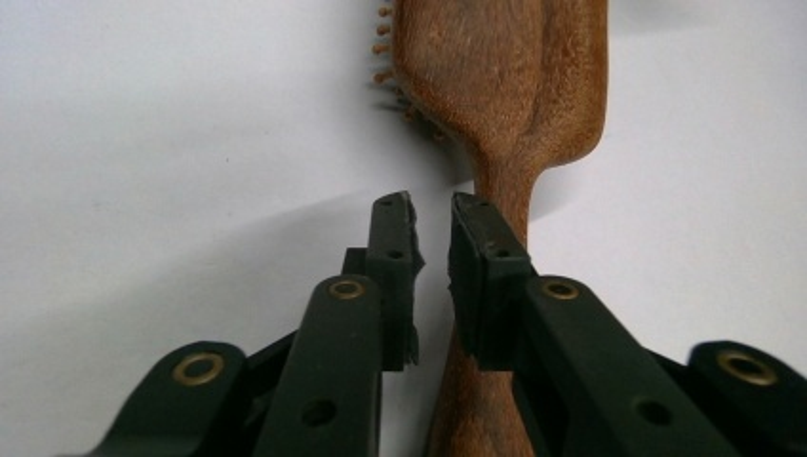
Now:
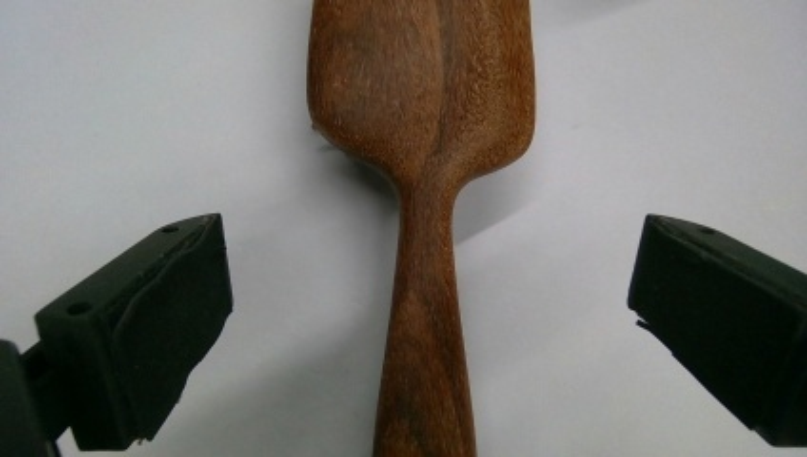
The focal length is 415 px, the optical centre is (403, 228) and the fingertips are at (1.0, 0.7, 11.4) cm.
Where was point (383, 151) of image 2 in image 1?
[475, 120]
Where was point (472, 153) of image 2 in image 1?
[558, 141]
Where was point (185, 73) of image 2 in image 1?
out of view
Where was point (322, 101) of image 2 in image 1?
[414, 50]
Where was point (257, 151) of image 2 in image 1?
[306, 93]
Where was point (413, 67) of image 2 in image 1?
[515, 35]
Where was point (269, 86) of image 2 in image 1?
[322, 22]
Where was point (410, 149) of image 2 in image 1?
[503, 123]
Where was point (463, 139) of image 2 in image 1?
[553, 125]
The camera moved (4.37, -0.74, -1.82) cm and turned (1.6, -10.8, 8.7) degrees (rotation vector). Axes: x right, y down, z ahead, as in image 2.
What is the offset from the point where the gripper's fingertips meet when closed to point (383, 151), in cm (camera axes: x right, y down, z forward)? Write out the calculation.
Match in image 1: (475, 120)
Lens distortion: small
With the camera's turn undone = (475, 120) rotated by (-1.6, 10.8, -8.7) degrees = (541, 111)
Shift in x = 541 - 383 = 158 px
Pixels from centre = 541 - 403 = 138 px
Depth = (focal length * move right - pixels from centre * move ahead) / shift = (415 * 4.37 - 138 * (-1.82)) / 158 = (1813.55 - (-251.16)) / 158 = 2064.71 / 158 = 13.1 cm
Right of the camera = (x - centre x) * depth / focal length = (383 - 403) * 13.1 / 415 = -0.6 cm
Down from the camera = (y - centre y) * depth / focal length = (151 - 228) * 13.1 / 415 = -2.4 cm
From the fingertips = (right, down, depth) - fingertips = (-0.6, -2.4, 13.1) - (1.0, 0.7, 11.4) = (-1.6, -3.1, 1.7) cm
Between the fingers? no
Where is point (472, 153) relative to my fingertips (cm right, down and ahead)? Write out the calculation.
Match in image 1: (558, 141)
Lens distortion: small
With the camera's turn undone = (558, 141) rotated by (-1.6, 10.8, -8.7) degrees = (637, 115)
Shift in x = 637 - 472 = 165 px
Pixels from centre = 637 - 403 = 234 px
Depth = (focal length * move right - pixels from centre * move ahead) / shift = (415 * 4.37 - 234 * (-1.82)) / 165 = (1813.55 - (-425.88)) / 165 = 2239.43 / 165 = 13.6 cm
Right of the camera = (x - centre x) * depth / focal length = (472 - 403) * 13.6 / 415 = 2.3 cm
Down from the camera = (y - centre y) * depth / focal length = (153 - 228) * 13.6 / 415 = -2.5 cm
From the fingertips = (right, down, depth) - fingertips = (2.3, -2.5, 13.6) - (1.0, 0.7, 11.4) = (1.3, -3.2, 2.2) cm
Between the fingers? no
